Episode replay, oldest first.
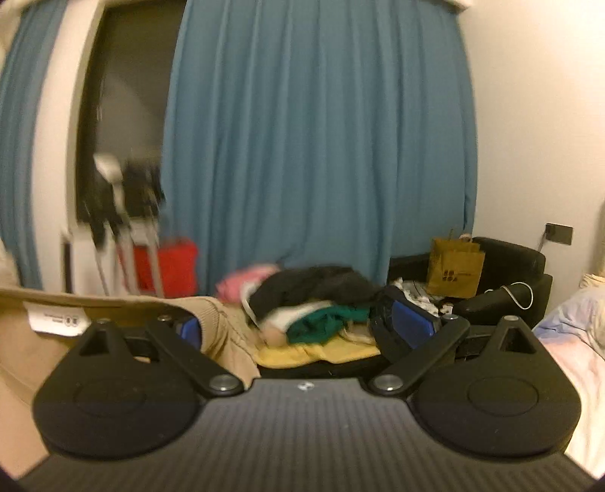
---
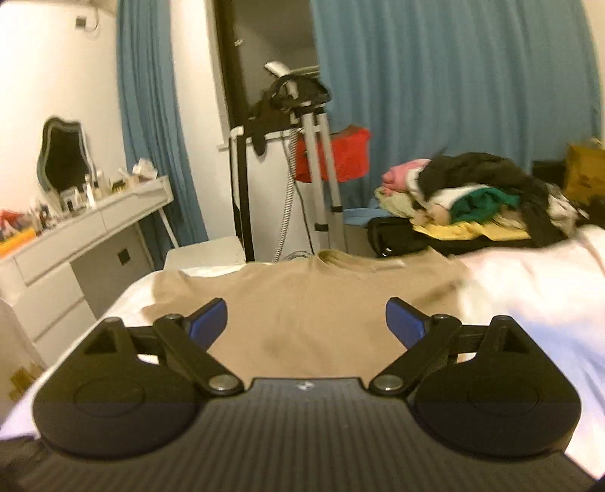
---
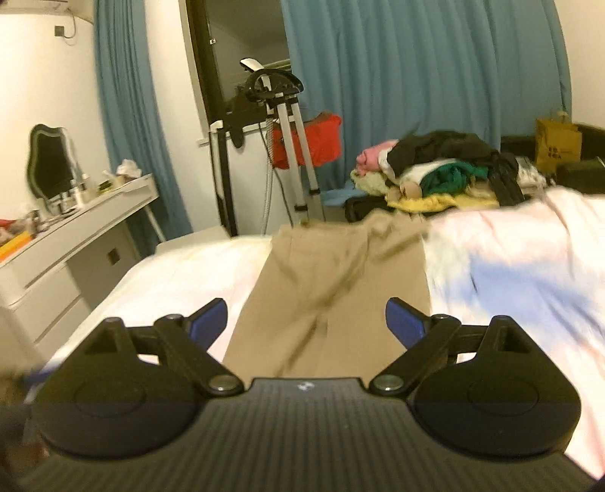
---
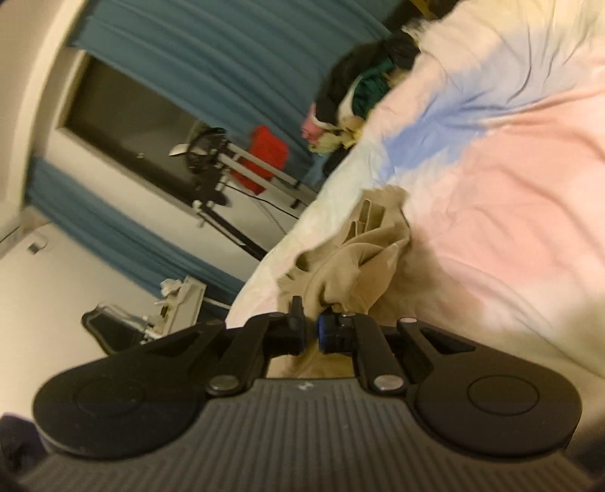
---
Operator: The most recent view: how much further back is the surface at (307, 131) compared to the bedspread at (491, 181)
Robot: The surface at (307, 131) is farther by 1141 mm.
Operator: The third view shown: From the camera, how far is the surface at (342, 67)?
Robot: Around 1279 mm.
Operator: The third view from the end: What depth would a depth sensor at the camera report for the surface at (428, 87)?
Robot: The camera is 1007 mm from the surface at (428, 87).
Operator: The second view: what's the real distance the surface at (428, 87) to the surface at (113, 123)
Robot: roughly 1981 mm
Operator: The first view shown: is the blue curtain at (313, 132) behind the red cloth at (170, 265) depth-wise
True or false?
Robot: true
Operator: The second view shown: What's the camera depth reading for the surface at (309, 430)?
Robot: The depth is 44 mm.
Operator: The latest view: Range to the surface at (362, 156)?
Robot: I'd say 596 mm.
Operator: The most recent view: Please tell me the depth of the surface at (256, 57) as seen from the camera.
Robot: Around 1373 mm.
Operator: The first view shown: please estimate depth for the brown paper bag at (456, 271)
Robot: 1317 mm or so.
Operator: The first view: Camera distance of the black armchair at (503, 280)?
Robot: The camera is 1193 mm from the black armchair at (503, 280).
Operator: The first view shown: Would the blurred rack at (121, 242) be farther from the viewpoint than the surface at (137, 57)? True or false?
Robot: false
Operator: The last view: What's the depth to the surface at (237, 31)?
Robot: Estimated at 1259 mm.
